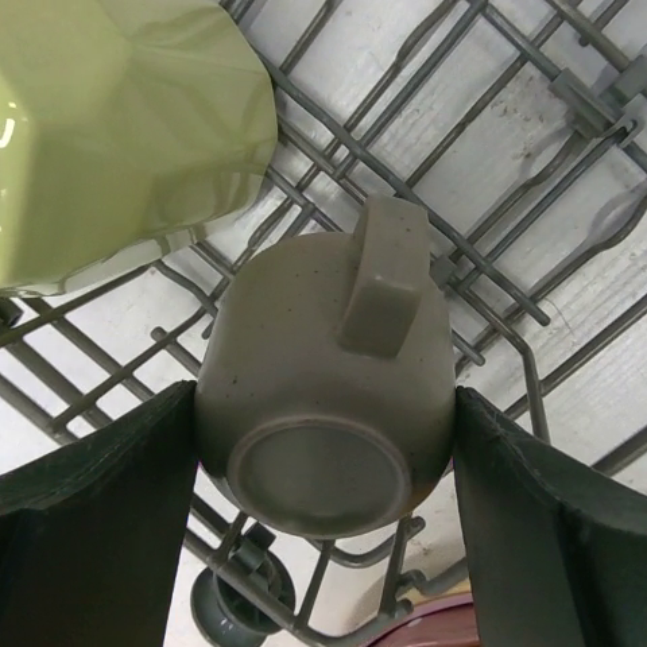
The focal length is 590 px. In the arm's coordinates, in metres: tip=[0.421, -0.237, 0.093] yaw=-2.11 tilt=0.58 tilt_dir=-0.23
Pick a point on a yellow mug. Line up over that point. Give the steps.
Yellow mug: at (27, 140)
Spot straight below the gripper: (327, 396)
Gap right in the picture ≈ -0.047 m
Gap up in the picture ≈ 0.063 m
Picture right, in the arm's axes = (cos(yaw), sin(yaw)) = (cos(-2.11), sin(-2.11)) = (-0.513, -0.858)
Picture up, in the arm's axes = (-sin(yaw), cos(yaw)) = (0.858, -0.513)
Move = gap right * picture right + gap up * picture up = -0.047 * (-0.513, -0.858) + 0.063 * (0.858, -0.513) = (0.078, 0.008) m
Target = tip + move = (0.421, -0.237) + (0.078, 0.008) = (0.499, -0.229) m
Distance to move = sqrt(0.078^2 + 0.008^2) = 0.078 m
Lined up before the move (within 0.02 m)? 0.078 >= 0.02, so no
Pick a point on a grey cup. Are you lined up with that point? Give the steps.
Grey cup: at (324, 391)
Spot straight below the gripper: (327, 396)
Gap right in the picture ≈ 0.007 m
Gap up in the picture ≈ 0.016 m
Picture right, in the arm's axes = (cos(yaw), sin(yaw)) = (cos(-2.11), sin(-2.11)) = (-0.513, -0.858)
Picture up, in the arm's axes = (-sin(yaw), cos(yaw)) = (0.858, -0.513)
Move = gap right * picture right + gap up * picture up = 0.007 * (-0.513, -0.858) + 0.016 * (0.858, -0.513) = (0.010, -0.014) m
Target = tip + move = (0.421, -0.237) + (0.010, -0.014) = (0.431, -0.251) m
Distance to move = sqrt(0.010^2 + (-0.014)^2) = 0.017 m
Lined up (within 0.02 m)? 0.017 < 0.02, so yes
